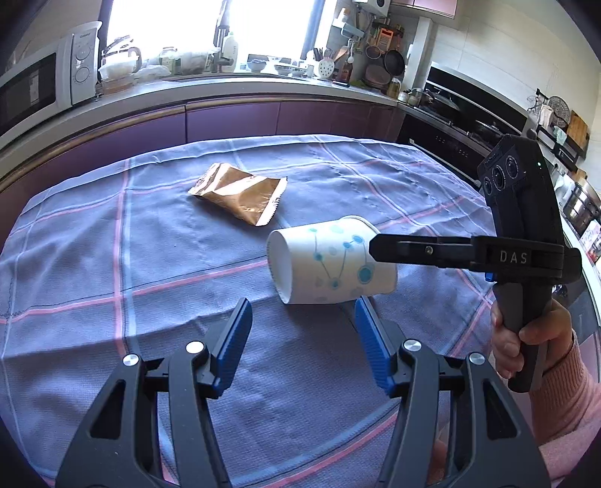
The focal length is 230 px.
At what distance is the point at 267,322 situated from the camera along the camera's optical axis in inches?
6.32

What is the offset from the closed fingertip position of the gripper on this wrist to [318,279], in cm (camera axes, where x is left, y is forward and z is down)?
(-1.0, 2.1, -1.0)

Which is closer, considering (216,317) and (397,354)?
(397,354)

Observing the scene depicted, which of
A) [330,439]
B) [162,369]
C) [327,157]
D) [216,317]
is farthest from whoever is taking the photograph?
[327,157]

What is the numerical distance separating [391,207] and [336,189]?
85 millimetres

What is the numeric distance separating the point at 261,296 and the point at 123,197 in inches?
8.57

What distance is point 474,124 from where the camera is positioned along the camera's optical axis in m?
1.203

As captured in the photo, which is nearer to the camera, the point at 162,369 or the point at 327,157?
the point at 162,369

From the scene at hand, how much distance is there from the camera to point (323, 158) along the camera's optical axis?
1.249 ft

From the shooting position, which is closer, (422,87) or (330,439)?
(330,439)

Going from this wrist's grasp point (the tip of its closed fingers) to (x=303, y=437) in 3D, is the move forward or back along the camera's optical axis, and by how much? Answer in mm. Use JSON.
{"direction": "back", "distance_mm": 27}

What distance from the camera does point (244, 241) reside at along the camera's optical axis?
0.213m

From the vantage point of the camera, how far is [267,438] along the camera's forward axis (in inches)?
3.93

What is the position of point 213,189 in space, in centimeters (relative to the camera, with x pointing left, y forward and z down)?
(10.0, 23.8, -5.9)

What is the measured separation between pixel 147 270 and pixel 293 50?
5.853 ft

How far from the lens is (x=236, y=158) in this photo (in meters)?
0.326

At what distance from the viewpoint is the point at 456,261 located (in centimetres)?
11.2

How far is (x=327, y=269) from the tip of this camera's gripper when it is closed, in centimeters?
3.1

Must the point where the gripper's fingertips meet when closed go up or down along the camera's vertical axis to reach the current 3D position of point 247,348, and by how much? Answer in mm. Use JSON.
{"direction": "down", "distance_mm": 38}

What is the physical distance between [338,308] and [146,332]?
5.94 inches

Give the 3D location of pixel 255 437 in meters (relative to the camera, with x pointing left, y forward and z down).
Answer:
(0.029, 0.099, 0.117)

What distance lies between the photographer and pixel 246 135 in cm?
69.2

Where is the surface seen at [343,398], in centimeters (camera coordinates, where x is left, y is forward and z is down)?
(-2.7, 12.7, 10.5)

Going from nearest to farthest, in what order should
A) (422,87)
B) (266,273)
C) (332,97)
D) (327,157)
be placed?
1. (266,273)
2. (327,157)
3. (332,97)
4. (422,87)

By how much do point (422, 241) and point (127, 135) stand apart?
63.4 cm

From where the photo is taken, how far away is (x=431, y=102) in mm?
1272

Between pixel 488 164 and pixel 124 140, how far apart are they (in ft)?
2.249
